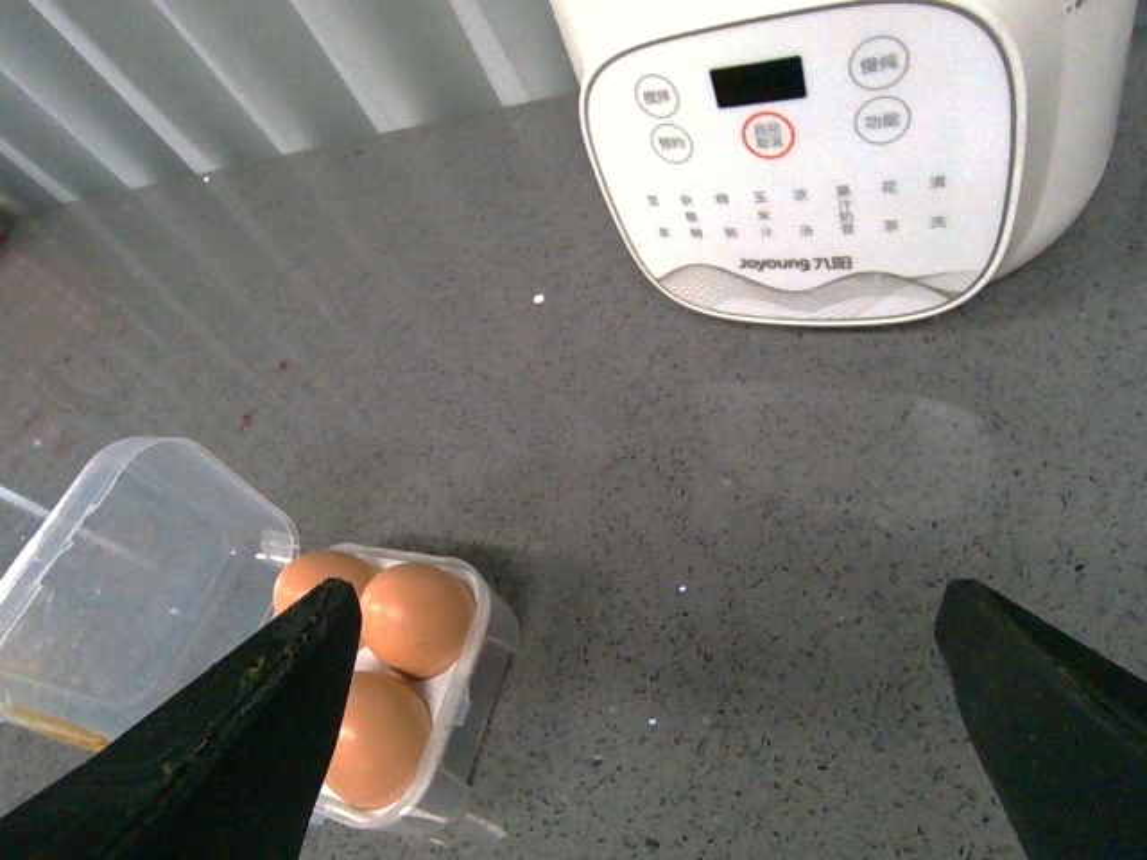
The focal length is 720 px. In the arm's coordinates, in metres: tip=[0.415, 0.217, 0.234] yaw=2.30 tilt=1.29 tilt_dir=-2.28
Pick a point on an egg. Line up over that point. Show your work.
Egg: at (416, 604)
Spot straight below the gripper: (825, 853)
Error right in the image ≈ -0.119 m
Error up in the image ≈ 0.078 m
Image right, in the arm's axes = (cos(yaw), sin(yaw)) = (cos(2.30), sin(2.30)) = (-0.666, 0.746)
Image up, in the arm's axes = (-sin(yaw), cos(yaw)) = (-0.746, -0.666)
Move = error right × image right + error up × image up = -0.119 × (-0.666, 0.746) + 0.078 × (-0.746, -0.666) = (0.021, -0.141) m
Goal = tip + move = (0.415, 0.217) + (0.021, -0.141) = (0.436, 0.076) m
Distance to move = √(0.021² + (-0.141)²) = 0.143 m
Already lined up (within 0.02 m)? 0.143 ≥ 0.02, so no
